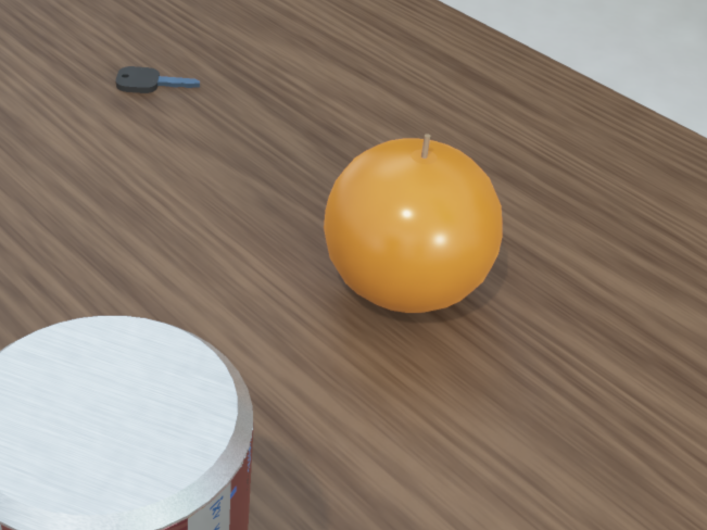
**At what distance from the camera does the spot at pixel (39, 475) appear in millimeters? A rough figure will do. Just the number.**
241

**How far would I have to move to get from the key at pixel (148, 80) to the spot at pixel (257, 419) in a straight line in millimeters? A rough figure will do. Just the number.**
258

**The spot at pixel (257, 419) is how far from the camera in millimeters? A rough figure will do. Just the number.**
407

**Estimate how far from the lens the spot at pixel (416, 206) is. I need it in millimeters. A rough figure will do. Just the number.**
418

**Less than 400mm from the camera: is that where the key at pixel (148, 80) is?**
no

